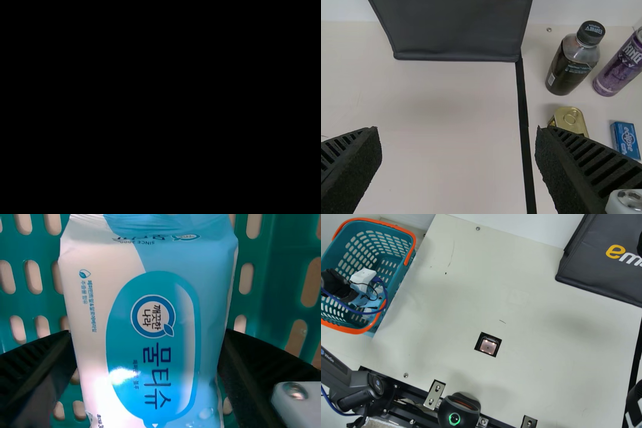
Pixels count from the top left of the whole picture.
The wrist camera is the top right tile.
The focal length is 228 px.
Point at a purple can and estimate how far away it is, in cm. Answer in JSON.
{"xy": [627, 60], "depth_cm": 40.4}
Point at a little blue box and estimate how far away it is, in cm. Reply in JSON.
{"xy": [626, 140], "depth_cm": 44.2}
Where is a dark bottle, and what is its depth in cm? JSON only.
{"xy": [572, 63], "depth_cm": 40.5}
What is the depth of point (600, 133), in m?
0.469
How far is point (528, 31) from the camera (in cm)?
58.5
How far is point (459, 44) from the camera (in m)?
0.498
